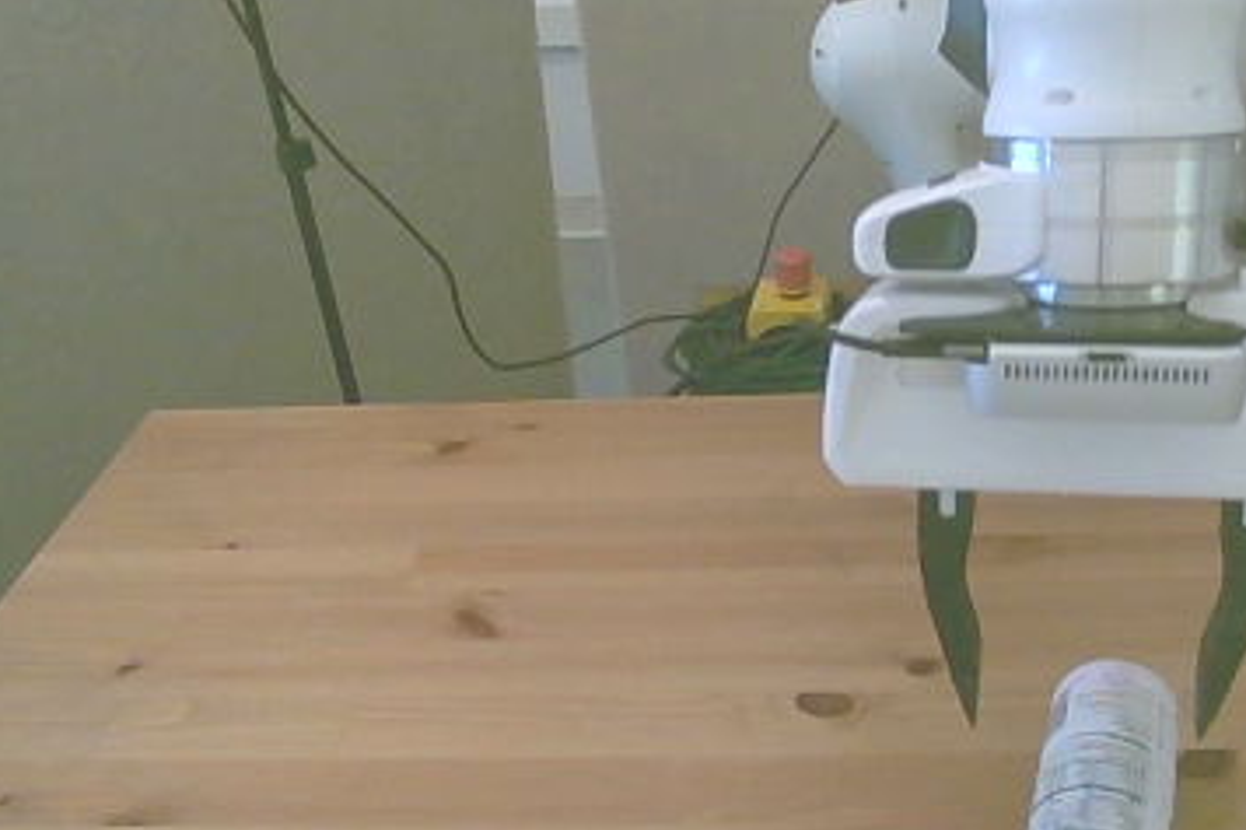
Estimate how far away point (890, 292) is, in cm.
47.4
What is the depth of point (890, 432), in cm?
49.7
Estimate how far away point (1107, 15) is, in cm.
41.6
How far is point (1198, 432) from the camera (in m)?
0.473
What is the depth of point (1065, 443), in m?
0.485
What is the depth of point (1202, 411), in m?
0.471
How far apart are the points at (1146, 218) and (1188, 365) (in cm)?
6.2
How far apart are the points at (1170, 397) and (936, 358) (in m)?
0.082
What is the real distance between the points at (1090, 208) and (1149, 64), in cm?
4.6
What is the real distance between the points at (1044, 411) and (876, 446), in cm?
6.1
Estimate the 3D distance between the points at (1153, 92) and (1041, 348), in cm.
9.4
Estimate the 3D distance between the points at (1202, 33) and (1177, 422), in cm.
12.8
